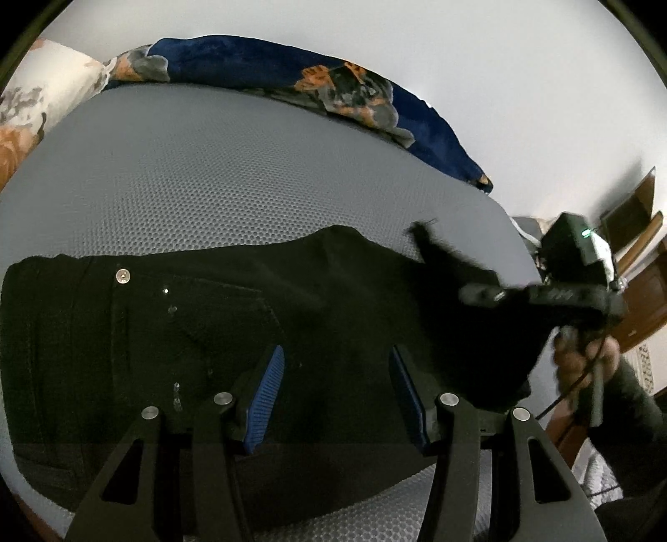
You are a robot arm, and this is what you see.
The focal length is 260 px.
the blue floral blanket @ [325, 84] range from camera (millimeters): 378
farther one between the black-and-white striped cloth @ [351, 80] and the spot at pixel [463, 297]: Not in view.
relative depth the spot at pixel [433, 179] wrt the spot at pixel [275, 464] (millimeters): 375
